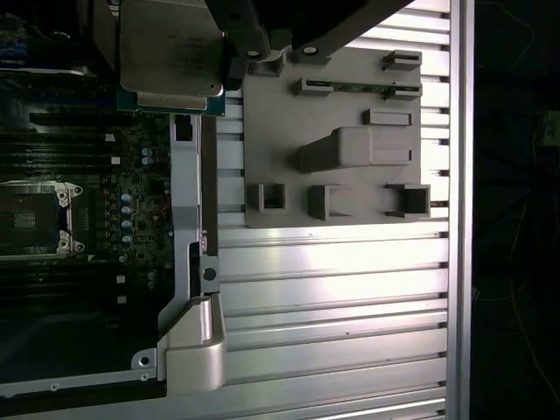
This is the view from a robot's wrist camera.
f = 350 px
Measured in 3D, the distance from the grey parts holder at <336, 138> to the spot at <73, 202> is 25.9 cm.
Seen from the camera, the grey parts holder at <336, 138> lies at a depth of 26.4 cm.
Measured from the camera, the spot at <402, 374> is 44.4 cm away.
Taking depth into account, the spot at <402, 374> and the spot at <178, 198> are 39.0 cm apart.
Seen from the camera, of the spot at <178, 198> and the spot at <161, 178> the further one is the spot at <161, 178>.
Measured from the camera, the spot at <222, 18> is 9.6 cm away.
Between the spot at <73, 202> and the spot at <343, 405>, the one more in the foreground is the spot at <73, 202>.
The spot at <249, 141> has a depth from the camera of 38.4 cm.
